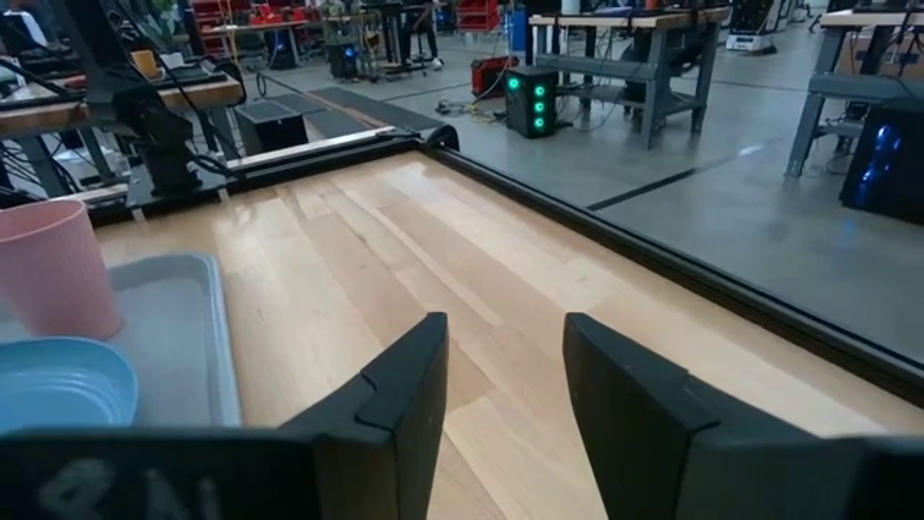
[request] Across and up/down, how far is the plate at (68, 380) from where the TCP is pointing? Tell me briefly.
[reply] Jog 293 mm to the left and 143 mm down.
[request] Left or right of the claw is the cup at (55, 288)? Tell me briefly.
[reply] The cup at (55, 288)? left.
[request] How far into the scene is the cup at (55, 288), counting from the camera? Tell me briefly.
[reply] 342 mm.
[request] the depth at the plate? Tell me briefly.
[reply] 327 mm, roughly.
